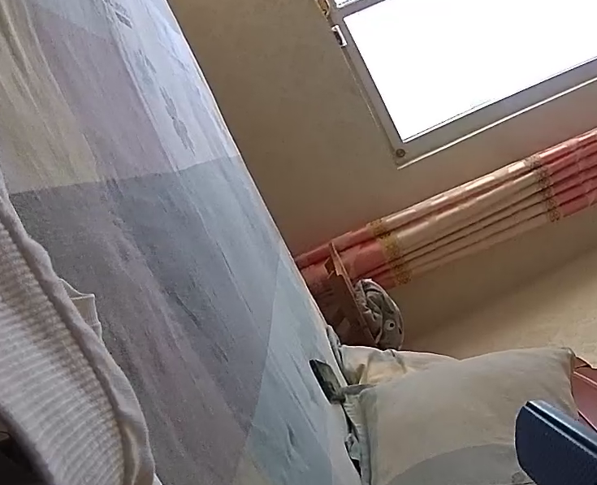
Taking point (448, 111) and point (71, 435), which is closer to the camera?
point (71, 435)

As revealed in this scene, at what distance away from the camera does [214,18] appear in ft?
7.774

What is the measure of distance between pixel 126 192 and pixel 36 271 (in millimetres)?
389

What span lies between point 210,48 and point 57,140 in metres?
2.113

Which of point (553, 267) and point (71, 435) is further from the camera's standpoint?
point (553, 267)

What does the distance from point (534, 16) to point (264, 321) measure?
7.484ft

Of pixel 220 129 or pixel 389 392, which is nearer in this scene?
pixel 389 392

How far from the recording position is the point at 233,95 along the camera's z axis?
7.907ft

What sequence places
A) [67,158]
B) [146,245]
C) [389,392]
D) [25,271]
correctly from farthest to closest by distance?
[389,392] → [146,245] → [67,158] → [25,271]

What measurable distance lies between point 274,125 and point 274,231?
42.53 inches

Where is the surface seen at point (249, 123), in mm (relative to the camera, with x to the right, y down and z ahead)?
(-199, -484, 2427)

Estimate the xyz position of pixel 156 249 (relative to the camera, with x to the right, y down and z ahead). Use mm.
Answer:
(-122, 6, 513)

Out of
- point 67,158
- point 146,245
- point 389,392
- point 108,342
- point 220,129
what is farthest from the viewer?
point 220,129

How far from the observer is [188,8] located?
7.729 ft

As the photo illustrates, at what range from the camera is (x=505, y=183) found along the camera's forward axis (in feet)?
7.575

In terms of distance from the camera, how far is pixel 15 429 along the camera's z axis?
93mm

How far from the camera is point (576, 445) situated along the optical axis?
0.342 feet

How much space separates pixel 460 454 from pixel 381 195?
1.753 metres

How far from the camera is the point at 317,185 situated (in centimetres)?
246.9

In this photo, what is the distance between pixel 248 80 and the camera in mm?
2407

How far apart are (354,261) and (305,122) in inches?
23.69

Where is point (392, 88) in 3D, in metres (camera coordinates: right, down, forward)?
(0.399, -0.659, 2.521)

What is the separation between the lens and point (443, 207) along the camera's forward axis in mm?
2351
